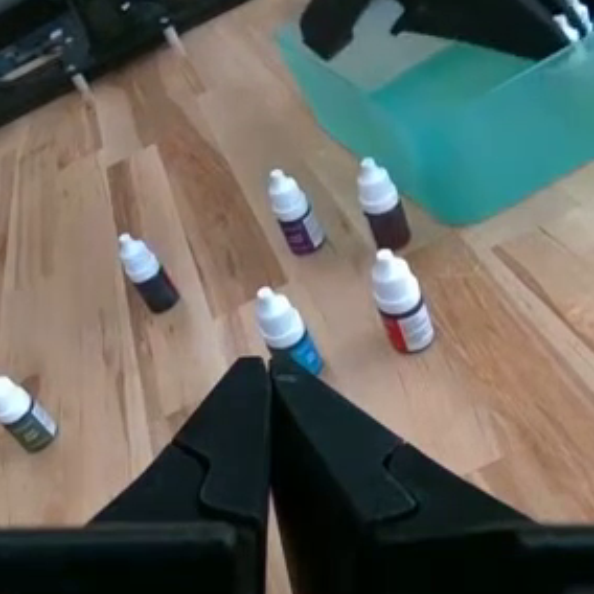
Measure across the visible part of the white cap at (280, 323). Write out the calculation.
Actual size ≈ 2.7 cm
Opposite edges: (262, 287), (291, 345)
Size in the image = sqrt((291 - 262)^2 + (345 - 287)^2) = 65 px
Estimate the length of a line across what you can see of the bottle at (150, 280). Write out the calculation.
Actual size ≈ 4.7 cm
Opposite edges: (121, 237), (169, 308)
Size in the image = sqrt((169 - 121)^2 + (308 - 237)^2) = 86 px
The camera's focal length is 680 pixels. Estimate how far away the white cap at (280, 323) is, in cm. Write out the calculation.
Distance = focal length * actual size / size in the image = 680 * 2.7 / 65 = 28.2 cm
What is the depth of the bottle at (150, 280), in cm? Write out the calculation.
Distance = focal length * actual size / size in the image = 680 * 4.7 / 86 = 37.2 cm
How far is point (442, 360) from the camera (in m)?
0.275
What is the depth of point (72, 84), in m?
0.731
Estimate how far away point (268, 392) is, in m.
0.089
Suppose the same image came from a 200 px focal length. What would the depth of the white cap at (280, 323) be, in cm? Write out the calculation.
Distance = focal length * actual size / size in the image = 200 * 2.7 / 65 = 8.3 cm
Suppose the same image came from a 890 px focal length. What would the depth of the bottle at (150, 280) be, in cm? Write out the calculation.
Distance = focal length * actual size / size in the image = 890 * 4.7 / 86 = 48.6 cm
